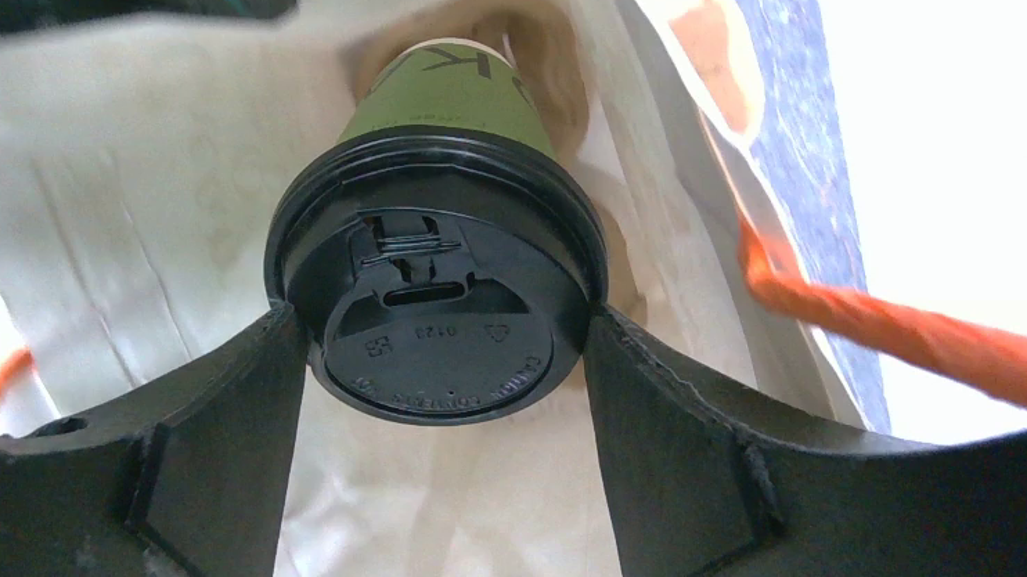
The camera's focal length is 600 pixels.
Compared to 5.5cm, is the black lid wider?
A: No
B: Yes

B

what depth is the black lid at
A: 36cm
B: 19cm
C: 13cm
D: 26cm

C

